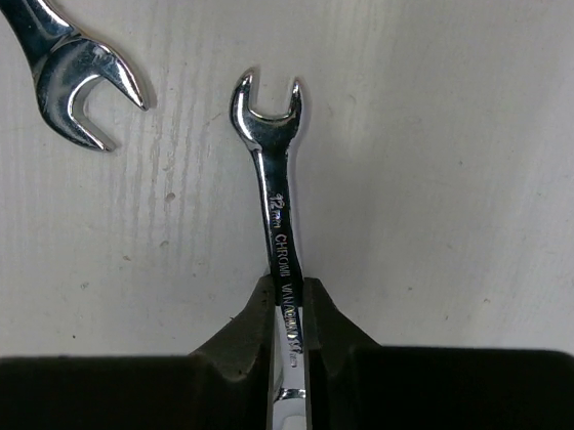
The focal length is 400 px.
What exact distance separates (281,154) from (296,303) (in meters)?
0.056

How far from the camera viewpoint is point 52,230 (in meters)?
0.142

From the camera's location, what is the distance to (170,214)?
0.140 metres

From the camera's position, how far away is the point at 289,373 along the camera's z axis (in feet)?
0.527

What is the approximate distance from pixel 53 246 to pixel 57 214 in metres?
0.013

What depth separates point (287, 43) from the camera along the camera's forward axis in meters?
0.123

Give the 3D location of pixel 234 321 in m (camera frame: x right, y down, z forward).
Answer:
(-0.013, 0.026, 0.098)

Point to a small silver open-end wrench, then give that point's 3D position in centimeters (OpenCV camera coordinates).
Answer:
(273,189), at (-0.5, -0.8, 13.5)

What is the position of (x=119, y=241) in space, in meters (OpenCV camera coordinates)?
(-0.059, 0.009, 0.143)

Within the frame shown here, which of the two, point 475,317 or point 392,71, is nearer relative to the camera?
point 392,71

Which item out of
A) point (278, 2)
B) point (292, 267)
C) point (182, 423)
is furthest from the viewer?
point (292, 267)

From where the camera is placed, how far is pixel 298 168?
5.33 inches

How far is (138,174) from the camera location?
135 mm

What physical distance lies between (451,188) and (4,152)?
150 millimetres

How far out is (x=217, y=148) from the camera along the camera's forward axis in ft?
0.435

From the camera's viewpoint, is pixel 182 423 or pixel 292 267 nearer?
pixel 182 423

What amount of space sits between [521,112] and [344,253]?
75 millimetres

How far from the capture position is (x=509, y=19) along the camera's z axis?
0.397ft
